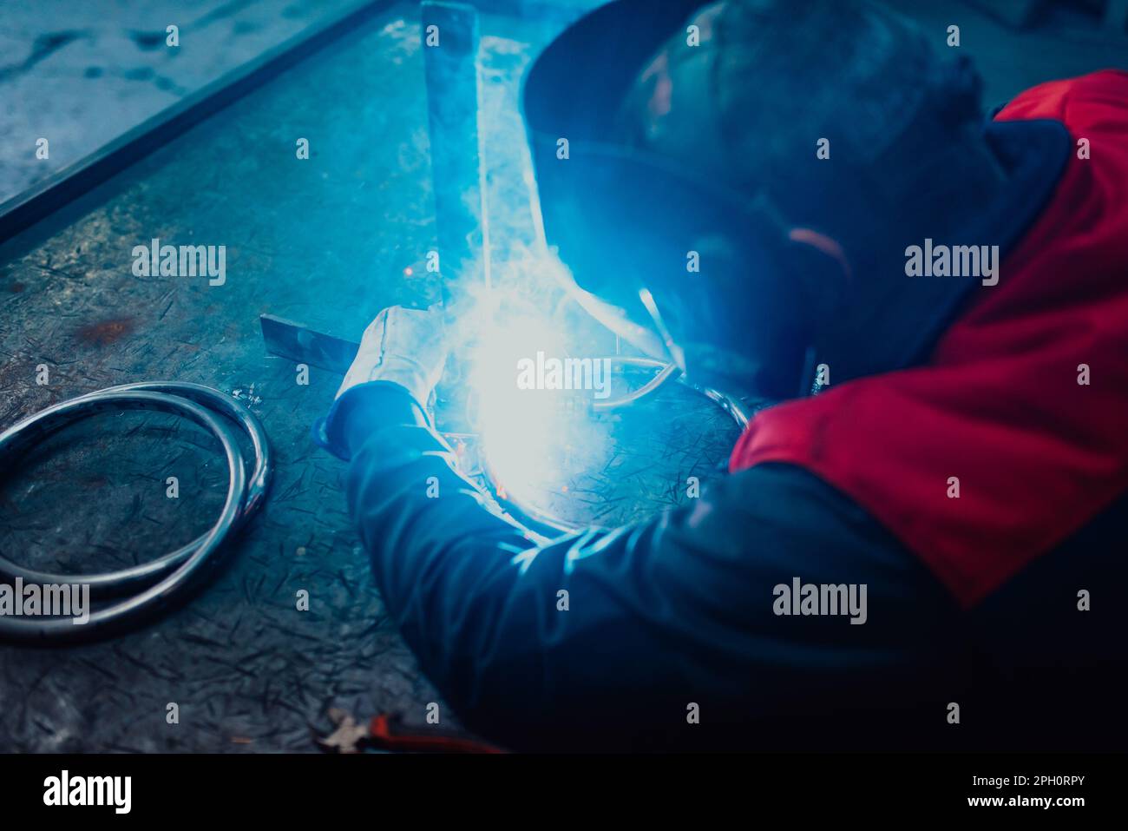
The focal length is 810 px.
Please tell me the depth of the welding glove as seen from the camera. Answer in millimetres. A rough figure will do. Return JSON.
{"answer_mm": 715}
pixel (291, 707) or pixel (123, 277) nearer to camera
Return JSON.
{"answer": "pixel (291, 707)"}
Does pixel (1078, 310) appear deeper in the image than pixel (466, 243)? Return JSON.
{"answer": false}
How far does pixel (1078, 310) sit from the welding glove near (402, 352) (millimetres)? A rough figure will do. Return JSON.
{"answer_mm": 503}
